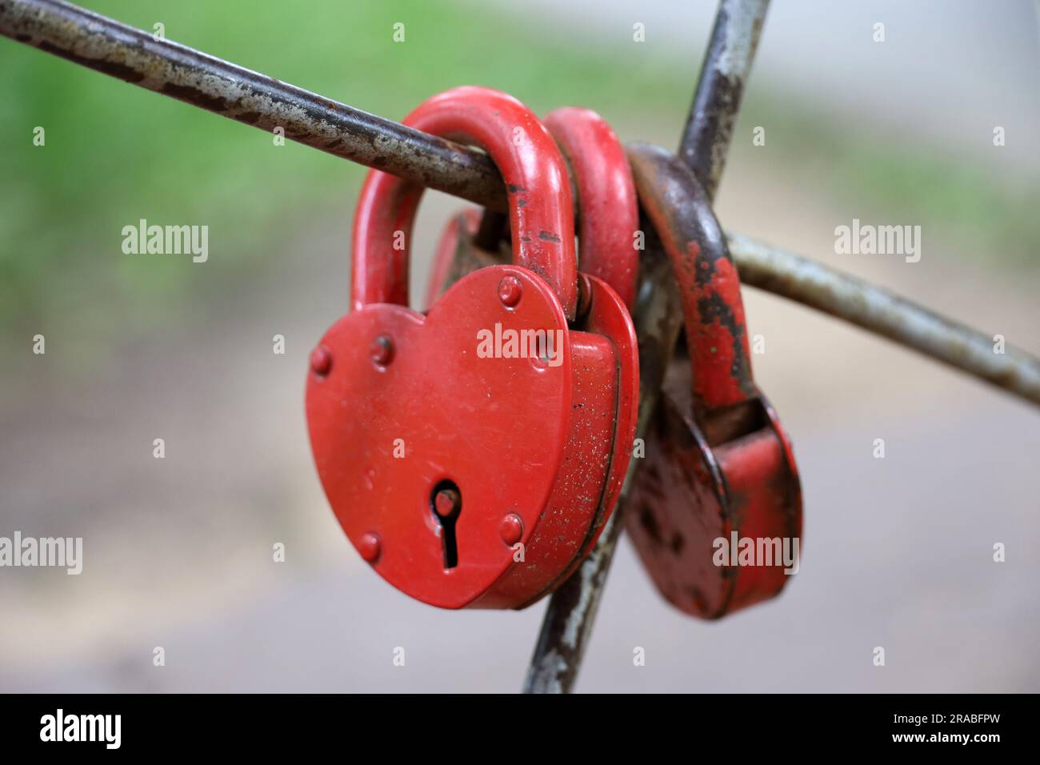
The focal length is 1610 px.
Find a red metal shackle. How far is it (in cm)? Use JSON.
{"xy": [698, 279], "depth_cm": 30.4}
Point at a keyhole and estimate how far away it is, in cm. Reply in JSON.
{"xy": [447, 518], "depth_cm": 28.9}
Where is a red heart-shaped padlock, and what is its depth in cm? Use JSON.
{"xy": [478, 388], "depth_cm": 28.0}
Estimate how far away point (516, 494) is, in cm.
27.4
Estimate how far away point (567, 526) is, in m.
0.28
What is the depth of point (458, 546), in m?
0.28
